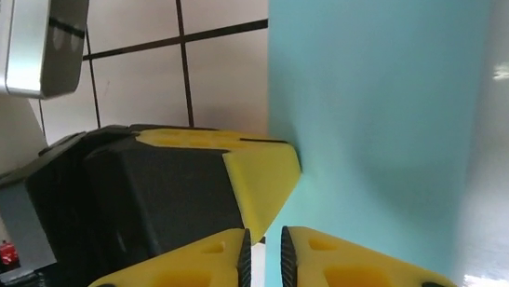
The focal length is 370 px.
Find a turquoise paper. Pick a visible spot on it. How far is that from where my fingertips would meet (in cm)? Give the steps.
Where the fingertips would meet: pixel (267, 246), depth: about 9.3 cm
Turquoise paper: pixel (381, 8), depth: about 12.7 cm
Forward = object depth - fingertip depth = 12.7 - 9.3 = 3.4 cm
Right of the fingertips: about 4.0 cm
Down from the fingertips: about -6.9 cm
Straight-line distance = sqrt(forward^2 + right^2 + down^2) = sqrt(3.4^2 + 4.0^2 + (-6.9)^2) = 8.7 cm
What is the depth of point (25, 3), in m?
0.104
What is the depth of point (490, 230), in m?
0.115
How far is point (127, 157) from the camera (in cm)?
11.8
